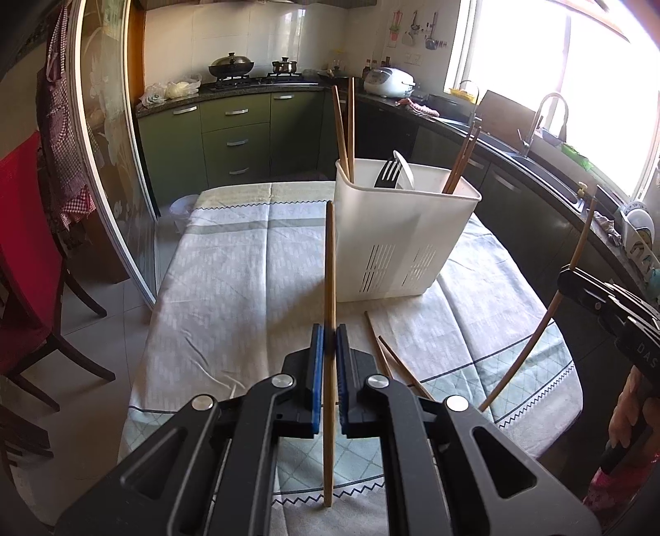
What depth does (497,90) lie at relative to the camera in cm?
100.9

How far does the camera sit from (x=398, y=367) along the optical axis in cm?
25.4

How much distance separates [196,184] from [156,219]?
1.212 feet

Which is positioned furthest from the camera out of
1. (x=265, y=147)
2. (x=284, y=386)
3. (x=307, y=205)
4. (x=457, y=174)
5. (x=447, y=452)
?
(x=265, y=147)

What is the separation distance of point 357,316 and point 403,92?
63.00 inches

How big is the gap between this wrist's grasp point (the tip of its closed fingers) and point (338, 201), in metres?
0.140

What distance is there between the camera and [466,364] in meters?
0.258

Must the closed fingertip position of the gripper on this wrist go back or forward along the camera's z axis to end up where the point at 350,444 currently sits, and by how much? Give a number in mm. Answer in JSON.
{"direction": "forward", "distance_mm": 63}

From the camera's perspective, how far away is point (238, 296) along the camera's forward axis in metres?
0.297

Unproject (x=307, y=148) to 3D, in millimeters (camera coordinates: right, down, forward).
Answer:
(-155, -925, 1774)

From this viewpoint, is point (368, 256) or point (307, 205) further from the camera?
point (307, 205)

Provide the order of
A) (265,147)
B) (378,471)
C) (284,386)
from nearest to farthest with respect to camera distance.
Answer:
(284,386) < (378,471) < (265,147)

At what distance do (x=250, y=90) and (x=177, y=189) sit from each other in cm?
82.0

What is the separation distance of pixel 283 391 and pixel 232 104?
169.8cm

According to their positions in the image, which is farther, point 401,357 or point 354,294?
point 354,294

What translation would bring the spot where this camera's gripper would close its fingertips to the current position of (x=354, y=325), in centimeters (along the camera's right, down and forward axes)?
(3.0, 2.8, 15.7)

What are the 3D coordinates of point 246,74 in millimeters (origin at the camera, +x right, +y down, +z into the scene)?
(-568, -1376, 1319)

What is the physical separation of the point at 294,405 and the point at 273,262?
0.280m

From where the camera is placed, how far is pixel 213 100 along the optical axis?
1.171 metres

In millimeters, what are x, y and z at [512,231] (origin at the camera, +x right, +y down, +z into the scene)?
(708, -147, 782)

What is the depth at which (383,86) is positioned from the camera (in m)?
1.228

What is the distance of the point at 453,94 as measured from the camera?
120.7 centimetres

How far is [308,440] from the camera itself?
19.2 centimetres

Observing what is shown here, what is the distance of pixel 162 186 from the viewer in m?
1.381

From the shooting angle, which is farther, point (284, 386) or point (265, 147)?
point (265, 147)

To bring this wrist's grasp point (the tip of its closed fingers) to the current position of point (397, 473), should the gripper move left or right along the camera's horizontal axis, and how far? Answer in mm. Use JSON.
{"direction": "right", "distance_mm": 16}

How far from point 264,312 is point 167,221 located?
1.619 metres
